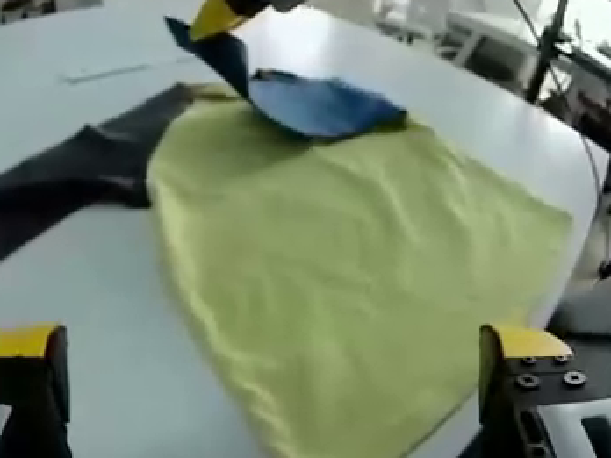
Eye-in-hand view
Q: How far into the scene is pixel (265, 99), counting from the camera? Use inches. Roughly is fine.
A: 17 inches
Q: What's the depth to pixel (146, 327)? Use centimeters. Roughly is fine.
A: 19 centimeters
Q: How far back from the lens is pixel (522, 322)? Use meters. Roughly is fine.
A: 0.23 meters
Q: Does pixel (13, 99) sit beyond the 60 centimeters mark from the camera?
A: no
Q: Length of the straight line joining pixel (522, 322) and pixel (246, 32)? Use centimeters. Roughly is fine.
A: 70 centimeters
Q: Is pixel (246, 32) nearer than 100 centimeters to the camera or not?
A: yes
